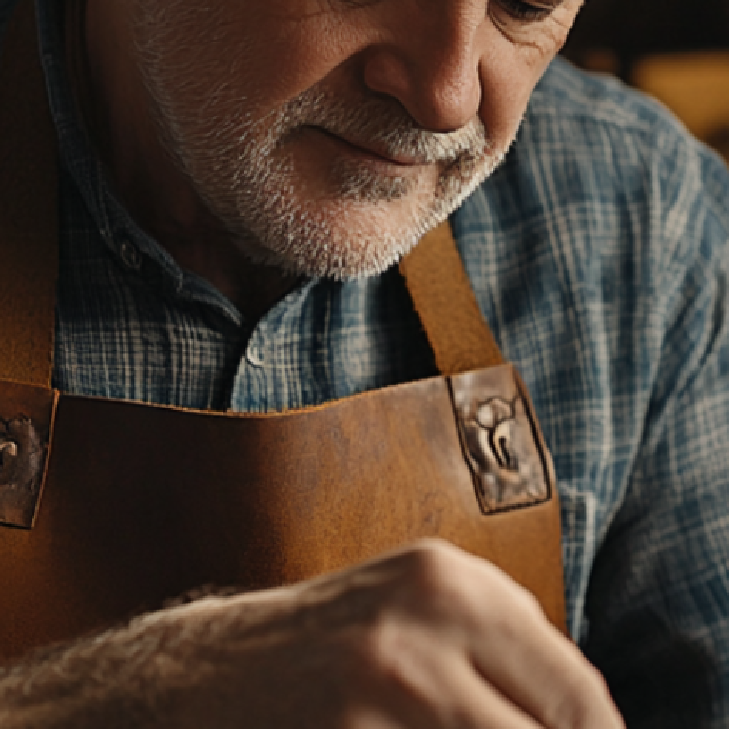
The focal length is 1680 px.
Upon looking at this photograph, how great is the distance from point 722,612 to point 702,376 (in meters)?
0.21

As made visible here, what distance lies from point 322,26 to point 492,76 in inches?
5.2

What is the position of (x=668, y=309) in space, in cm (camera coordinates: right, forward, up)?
(27, 148, 5)

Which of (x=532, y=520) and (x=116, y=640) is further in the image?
(x=532, y=520)

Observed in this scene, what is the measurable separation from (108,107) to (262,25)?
0.83 feet

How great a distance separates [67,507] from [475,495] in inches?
12.6

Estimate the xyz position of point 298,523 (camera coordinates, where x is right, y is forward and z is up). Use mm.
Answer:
(-49, 1253, -117)

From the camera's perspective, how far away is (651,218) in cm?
150

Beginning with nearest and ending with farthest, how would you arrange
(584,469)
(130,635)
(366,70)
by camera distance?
1. (130,635)
2. (366,70)
3. (584,469)

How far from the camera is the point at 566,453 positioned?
143 cm

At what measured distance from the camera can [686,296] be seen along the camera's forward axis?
150 cm

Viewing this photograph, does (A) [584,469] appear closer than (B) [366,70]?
No

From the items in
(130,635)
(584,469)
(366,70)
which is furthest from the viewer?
(584,469)

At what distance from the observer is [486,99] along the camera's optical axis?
4.03 feet

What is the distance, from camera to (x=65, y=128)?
1.33 meters

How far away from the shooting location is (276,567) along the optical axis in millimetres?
1251

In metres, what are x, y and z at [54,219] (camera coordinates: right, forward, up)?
(-0.24, 1.32, 0.11)

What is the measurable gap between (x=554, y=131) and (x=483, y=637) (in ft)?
2.68

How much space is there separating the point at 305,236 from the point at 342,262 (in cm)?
4

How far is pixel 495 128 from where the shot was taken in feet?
4.09

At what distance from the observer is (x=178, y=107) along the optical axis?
1.26m

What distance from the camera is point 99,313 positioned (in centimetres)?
133
